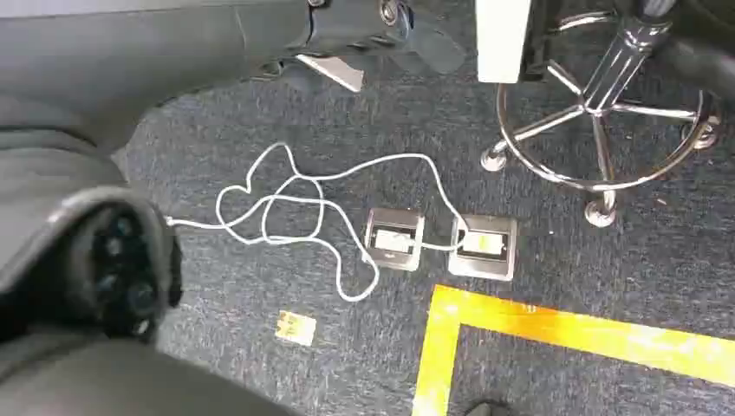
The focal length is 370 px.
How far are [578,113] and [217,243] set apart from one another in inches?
28.12

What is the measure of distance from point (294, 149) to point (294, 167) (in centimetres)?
4.1

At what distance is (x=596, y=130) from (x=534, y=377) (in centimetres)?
38.1

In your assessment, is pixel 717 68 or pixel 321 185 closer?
pixel 717 68

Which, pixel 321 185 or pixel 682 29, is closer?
pixel 682 29

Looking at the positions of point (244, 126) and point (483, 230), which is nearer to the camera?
point (483, 230)

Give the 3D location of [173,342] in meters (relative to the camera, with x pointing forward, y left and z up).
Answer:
(0.766, 0.419, -0.265)

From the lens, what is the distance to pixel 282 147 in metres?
0.801

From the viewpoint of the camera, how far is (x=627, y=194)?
57.8 cm

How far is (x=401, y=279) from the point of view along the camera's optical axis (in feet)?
2.144

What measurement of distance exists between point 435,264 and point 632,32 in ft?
1.350

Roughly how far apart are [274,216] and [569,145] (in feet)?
1.861

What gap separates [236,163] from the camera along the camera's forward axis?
82.9 cm

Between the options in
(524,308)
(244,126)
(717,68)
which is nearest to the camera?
(717,68)

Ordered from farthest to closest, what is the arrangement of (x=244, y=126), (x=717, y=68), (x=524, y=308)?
(x=244, y=126)
(x=524, y=308)
(x=717, y=68)

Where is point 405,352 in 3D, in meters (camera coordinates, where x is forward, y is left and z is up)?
(0.626, -0.048, -0.231)

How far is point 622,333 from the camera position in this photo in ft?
1.772

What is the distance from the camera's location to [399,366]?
0.624 m

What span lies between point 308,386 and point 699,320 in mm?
613

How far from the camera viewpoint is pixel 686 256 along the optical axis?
0.537m

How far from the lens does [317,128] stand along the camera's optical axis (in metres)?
0.784

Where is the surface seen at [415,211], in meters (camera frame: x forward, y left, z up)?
(0.677, -0.071, 0.006)

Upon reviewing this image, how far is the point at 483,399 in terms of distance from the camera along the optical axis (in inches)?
22.66
